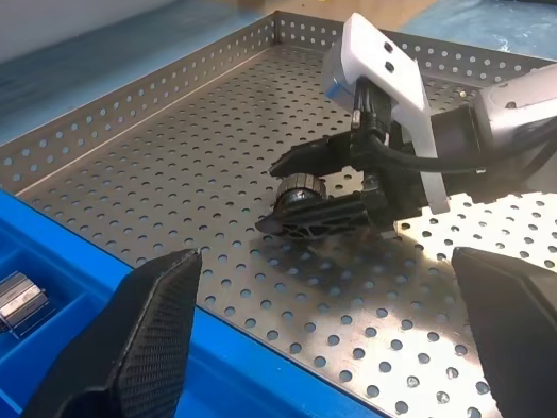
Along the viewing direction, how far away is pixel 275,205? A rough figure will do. 11 in.
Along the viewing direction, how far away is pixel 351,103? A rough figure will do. 8 in.
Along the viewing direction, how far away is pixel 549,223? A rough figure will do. 11 in.
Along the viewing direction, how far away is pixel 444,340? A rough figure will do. 8 in.
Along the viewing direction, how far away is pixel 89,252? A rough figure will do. 8 in.
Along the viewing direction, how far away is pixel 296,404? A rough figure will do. 5 in.
